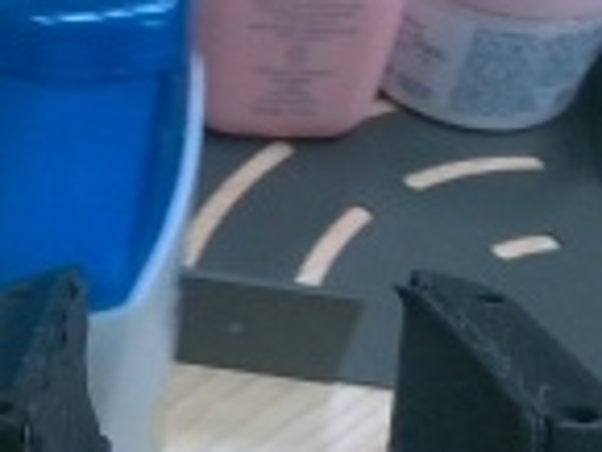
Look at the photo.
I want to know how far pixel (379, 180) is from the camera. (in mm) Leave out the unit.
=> 336
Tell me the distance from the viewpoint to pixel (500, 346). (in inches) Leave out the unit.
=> 3.5
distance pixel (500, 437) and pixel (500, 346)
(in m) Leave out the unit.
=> 0.010
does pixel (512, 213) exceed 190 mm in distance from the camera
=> Yes
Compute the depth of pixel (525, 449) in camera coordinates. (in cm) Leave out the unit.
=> 7.9
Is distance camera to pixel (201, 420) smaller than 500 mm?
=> Yes
